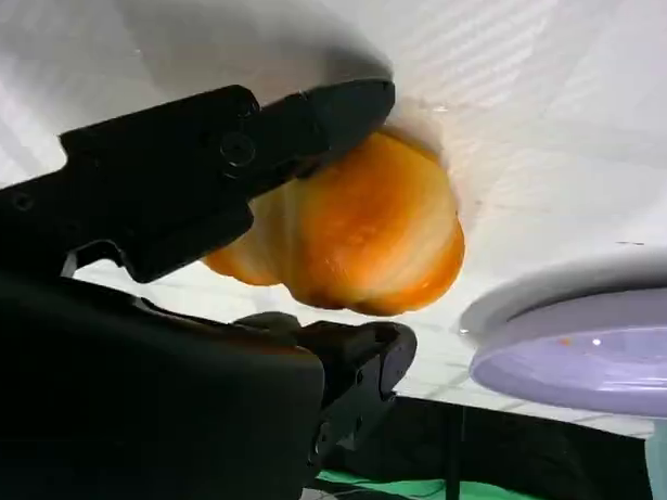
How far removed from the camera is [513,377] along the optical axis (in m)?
0.293

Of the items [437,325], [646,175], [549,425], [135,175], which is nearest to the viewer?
[135,175]

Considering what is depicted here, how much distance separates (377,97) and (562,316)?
0.468 ft

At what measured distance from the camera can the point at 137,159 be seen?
7.0 centimetres

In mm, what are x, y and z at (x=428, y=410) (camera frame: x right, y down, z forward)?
(185, 312, 819)

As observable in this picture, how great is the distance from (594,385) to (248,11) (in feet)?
1.060

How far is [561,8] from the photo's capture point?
0.089 m

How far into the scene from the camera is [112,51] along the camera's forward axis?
118 mm

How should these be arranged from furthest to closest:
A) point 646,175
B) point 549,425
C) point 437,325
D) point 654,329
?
point 549,425, point 437,325, point 654,329, point 646,175

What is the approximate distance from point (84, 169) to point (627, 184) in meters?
0.148

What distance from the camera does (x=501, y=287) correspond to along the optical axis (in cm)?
21.3

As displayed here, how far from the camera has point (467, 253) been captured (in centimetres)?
18.8

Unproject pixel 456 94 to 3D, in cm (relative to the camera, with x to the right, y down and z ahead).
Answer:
(3.3, -4.1, 11.3)

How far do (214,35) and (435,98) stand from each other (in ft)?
0.197

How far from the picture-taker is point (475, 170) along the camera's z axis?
0.456 feet

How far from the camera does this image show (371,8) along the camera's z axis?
0.096m

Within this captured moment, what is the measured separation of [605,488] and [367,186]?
0.890m

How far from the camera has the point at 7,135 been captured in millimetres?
159

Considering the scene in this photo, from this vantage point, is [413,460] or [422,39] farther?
[413,460]

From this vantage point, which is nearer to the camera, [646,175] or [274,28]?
[274,28]

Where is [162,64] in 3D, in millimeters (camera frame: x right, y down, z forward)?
(-48, -52, 119)

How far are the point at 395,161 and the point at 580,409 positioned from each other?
0.290m

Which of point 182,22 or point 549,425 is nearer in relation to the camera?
point 182,22
